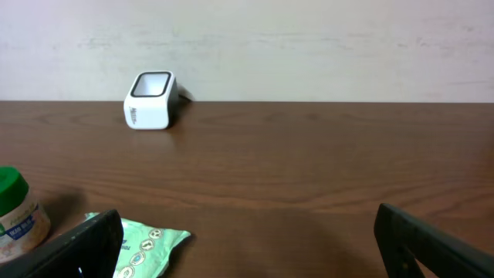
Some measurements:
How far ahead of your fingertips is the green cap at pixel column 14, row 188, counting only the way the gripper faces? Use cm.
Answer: 13.3 cm.
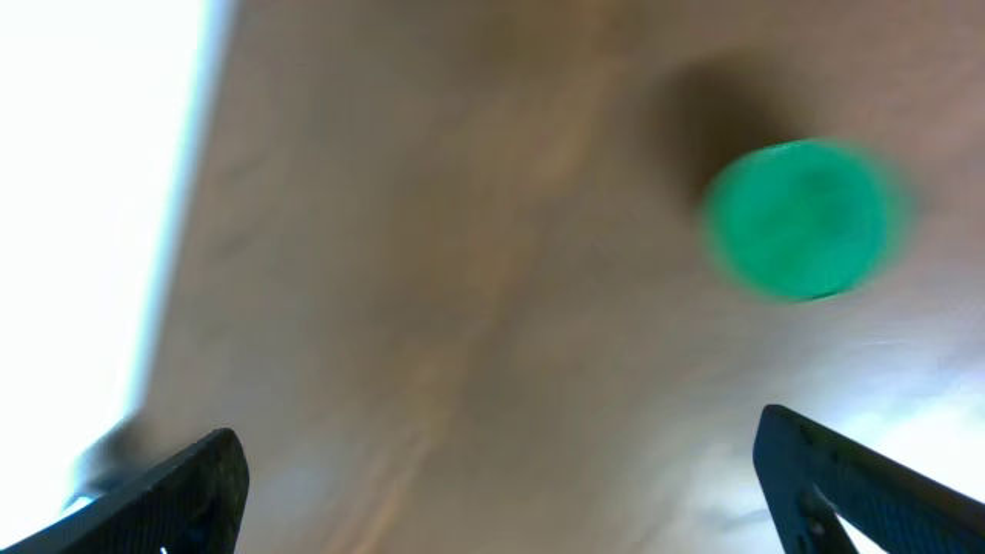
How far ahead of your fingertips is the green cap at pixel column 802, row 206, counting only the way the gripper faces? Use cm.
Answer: 11.8 cm.
